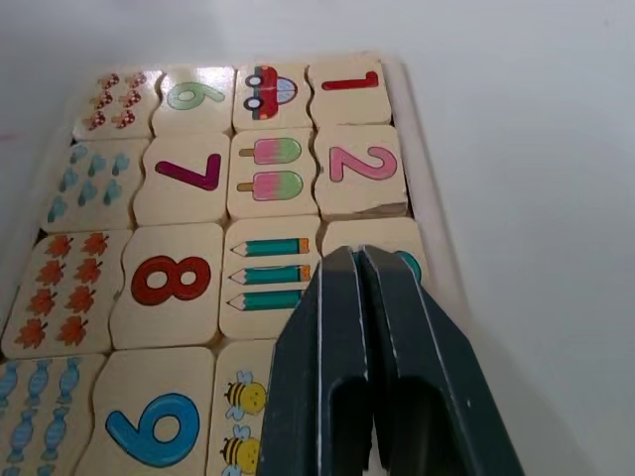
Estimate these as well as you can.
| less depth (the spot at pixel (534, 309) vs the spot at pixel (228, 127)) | spot at pixel (534, 309) |
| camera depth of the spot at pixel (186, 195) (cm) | 12.2 |
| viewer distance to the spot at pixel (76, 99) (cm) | 15.2 |
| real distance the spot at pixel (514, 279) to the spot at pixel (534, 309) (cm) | 1.0 |
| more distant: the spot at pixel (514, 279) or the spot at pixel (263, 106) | spot at pixel (263, 106) |
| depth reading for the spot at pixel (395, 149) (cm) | 12.9 |
